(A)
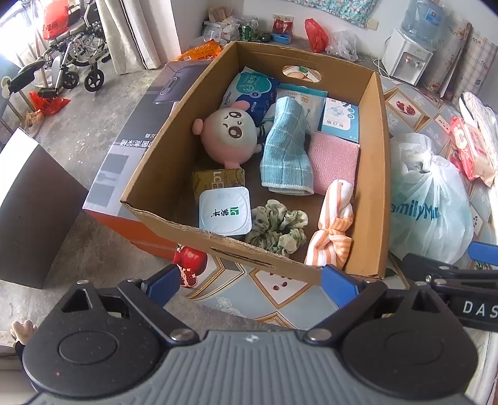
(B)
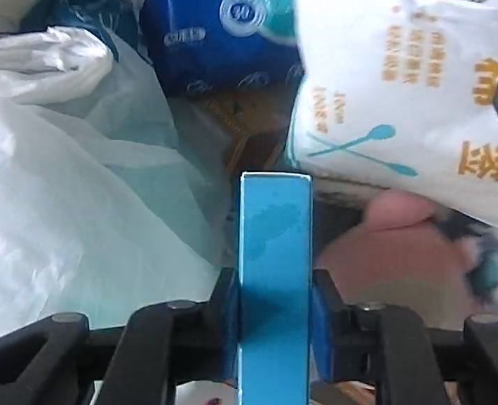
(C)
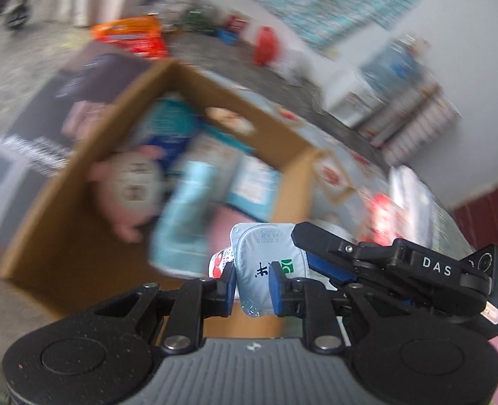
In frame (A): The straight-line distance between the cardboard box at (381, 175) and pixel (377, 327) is 24 centimeters.
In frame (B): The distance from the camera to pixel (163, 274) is 17 centimeters.
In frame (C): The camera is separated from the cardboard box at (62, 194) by 21 centimeters.
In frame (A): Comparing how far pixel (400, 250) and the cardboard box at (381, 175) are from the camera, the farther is pixel (400, 250).
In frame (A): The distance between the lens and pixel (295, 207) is 33 centimeters.
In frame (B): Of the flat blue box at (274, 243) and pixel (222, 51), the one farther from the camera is pixel (222, 51).
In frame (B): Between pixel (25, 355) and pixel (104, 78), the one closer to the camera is pixel (25, 355).
